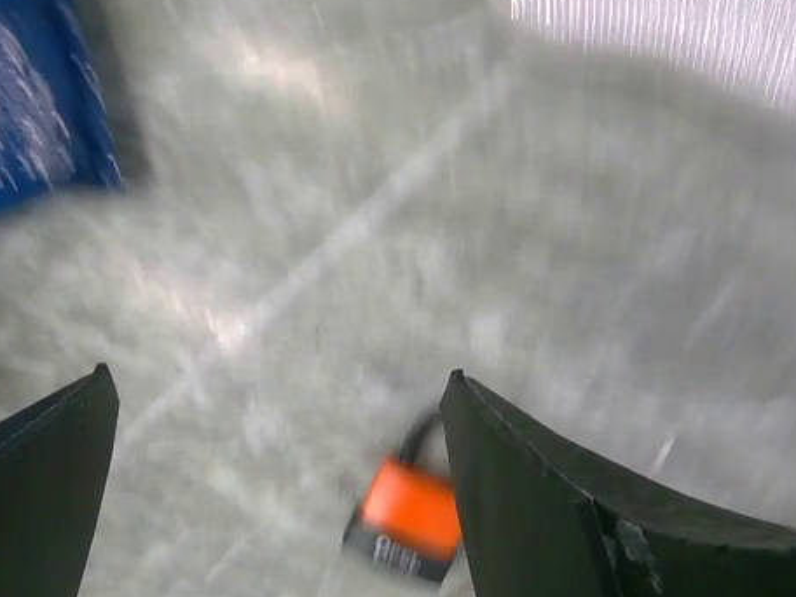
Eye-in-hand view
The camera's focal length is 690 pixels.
<question>The padlock at (405, 528): how far in front of the fingers, along the direction the hand points?
A) 1.2 in
B) 1.8 in
C) 2.8 in</question>
<answer>A</answer>
<question>The gripper must shift which way to line up with the padlock at (405, 528), left or right?
A) left
B) right</question>
<answer>B</answer>
